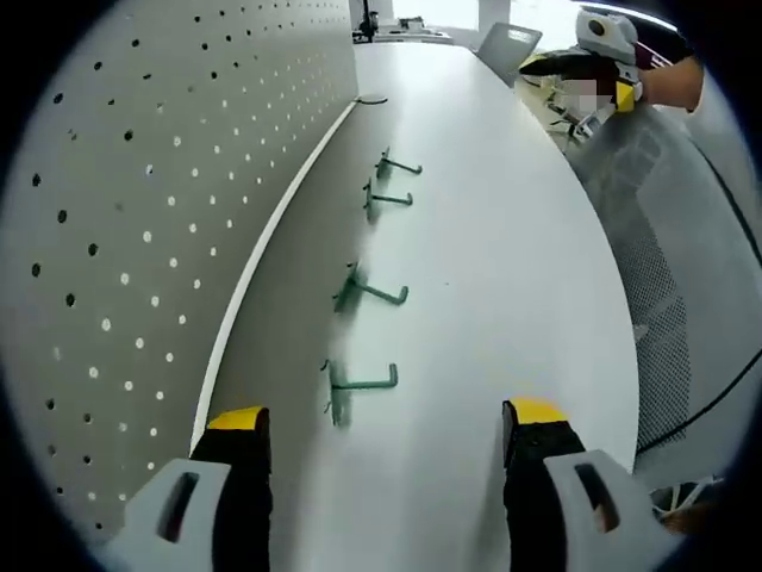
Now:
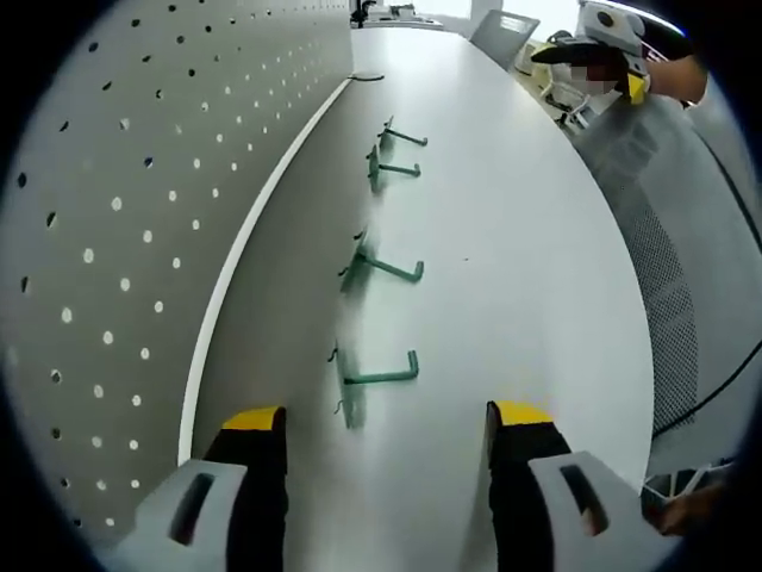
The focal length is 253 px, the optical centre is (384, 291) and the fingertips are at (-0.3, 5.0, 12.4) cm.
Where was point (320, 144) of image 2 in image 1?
[323, 176]
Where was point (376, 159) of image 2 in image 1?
[371, 190]
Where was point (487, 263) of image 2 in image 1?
[468, 287]
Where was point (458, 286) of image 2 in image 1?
[439, 308]
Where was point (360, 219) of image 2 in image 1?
[354, 247]
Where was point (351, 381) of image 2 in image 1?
[338, 387]
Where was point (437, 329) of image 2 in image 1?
[416, 345]
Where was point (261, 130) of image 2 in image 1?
[267, 162]
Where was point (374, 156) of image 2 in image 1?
[369, 187]
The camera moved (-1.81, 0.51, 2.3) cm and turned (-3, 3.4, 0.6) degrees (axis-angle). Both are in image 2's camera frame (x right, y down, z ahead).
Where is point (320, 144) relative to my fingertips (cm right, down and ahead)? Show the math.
In image 1: (323, 176)
Lens distortion: too large to triangulate
Depth by eye ≈ 21.9 cm
Right of the camera ≈ -6.4 cm
Down from the camera ≈ -14.8 cm
Offset = (right, down, depth) − fingertips = (-6.4, -14.8, 21.9) − (-0.3, 5.0, 12.4) = (-6.1, -19.8, 9.5) cm
Would closing now pinch that exact spot? no
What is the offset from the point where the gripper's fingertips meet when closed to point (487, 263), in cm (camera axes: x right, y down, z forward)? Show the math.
In image 1: (468, 287)
Lens distortion: too large to triangulate
Depth by eye ≈ 15.6 cm
Right of the camera ≈ 6.8 cm
Down from the camera ≈ -1.8 cm
Offset = (right, down, depth) − fingertips = (6.8, -1.8, 15.6) − (-0.3, 5.0, 12.4) = (7.1, -6.8, 3.2) cm
Would closing now pinch that exact spot? no
